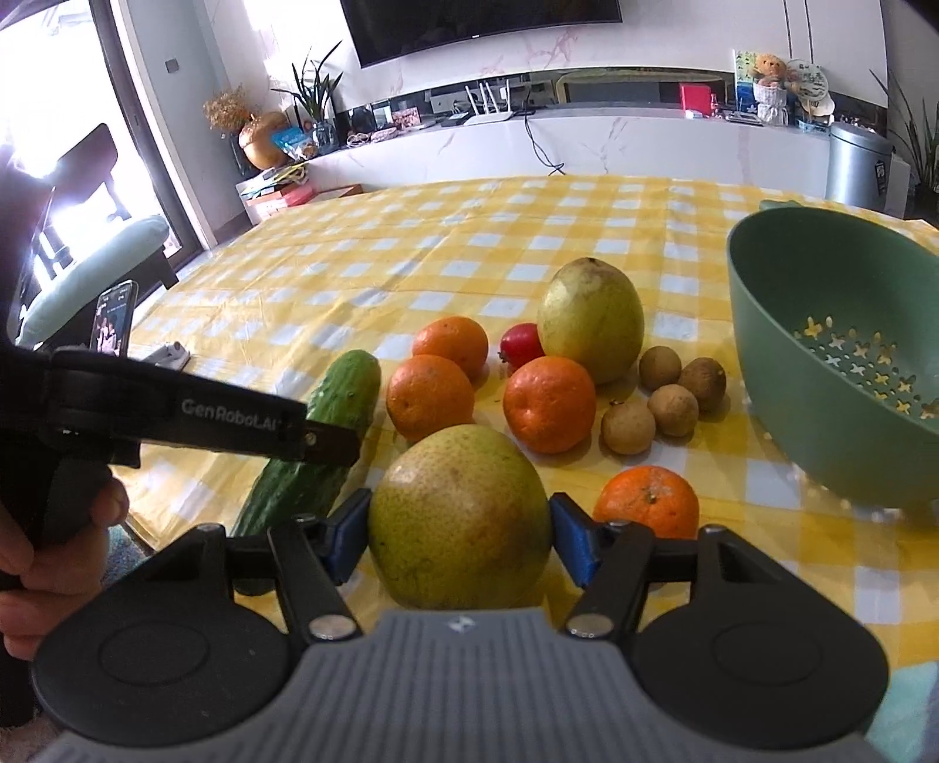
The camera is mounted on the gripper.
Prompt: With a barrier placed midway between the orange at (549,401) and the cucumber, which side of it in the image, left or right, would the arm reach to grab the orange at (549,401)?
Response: right

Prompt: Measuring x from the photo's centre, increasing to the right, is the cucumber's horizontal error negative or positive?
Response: negative

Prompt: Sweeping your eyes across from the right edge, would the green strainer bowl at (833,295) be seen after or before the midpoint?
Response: before

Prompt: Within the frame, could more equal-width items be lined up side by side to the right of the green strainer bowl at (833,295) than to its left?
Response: no

